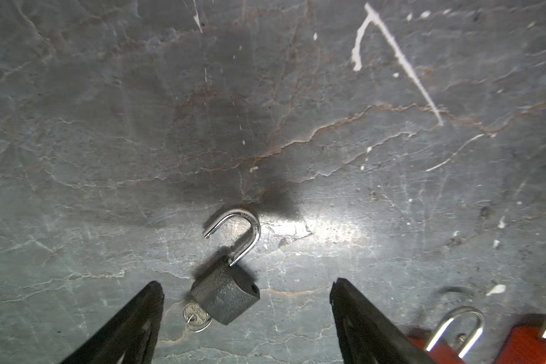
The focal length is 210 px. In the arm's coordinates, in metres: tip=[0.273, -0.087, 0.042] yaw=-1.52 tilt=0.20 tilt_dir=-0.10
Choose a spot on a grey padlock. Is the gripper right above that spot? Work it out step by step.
Grey padlock: at (224, 298)
Spot straight below the gripper: (244, 249)
Offset right in the picture: about -0.012 m
Offset up in the picture: about -0.023 m
Picture right, in the arm's axes = (cos(yaw), sin(yaw)) = (cos(-1.52), sin(-1.52)) = (0.051, -0.999)
Picture up, in the arm's axes = (-sin(yaw), cos(yaw)) = (0.999, 0.051)
Move = offset right * picture right + offset up * picture up = -0.012 * (0.051, -0.999) + (-0.023) * (0.999, 0.051) = (-0.024, 0.011) m
Target = tip + move = (0.273, -0.087) + (-0.024, 0.011) = (0.249, -0.076) m
Length of the move = sqrt((-0.024)^2 + 0.011^2) = 0.026 m
Lined up (within 0.02 m)? 0.026 >= 0.02, so no
